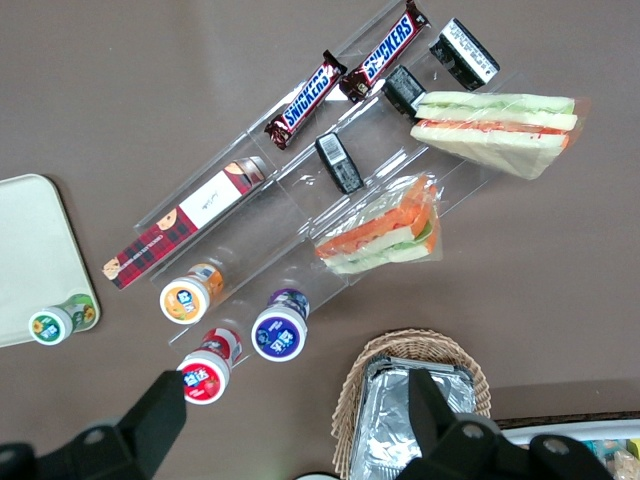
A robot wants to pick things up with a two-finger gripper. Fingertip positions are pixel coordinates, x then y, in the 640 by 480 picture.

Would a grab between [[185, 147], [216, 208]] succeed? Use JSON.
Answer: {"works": false, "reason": "finger_hits_object"}

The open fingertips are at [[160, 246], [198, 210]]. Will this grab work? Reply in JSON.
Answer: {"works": false, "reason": "too_narrow"}

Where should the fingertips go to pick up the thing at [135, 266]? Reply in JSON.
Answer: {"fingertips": [[169, 207], [198, 242]]}

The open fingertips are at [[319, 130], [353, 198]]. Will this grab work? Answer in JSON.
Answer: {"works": false, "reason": "blocked"}

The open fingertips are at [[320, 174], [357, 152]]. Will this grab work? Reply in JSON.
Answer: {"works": true}

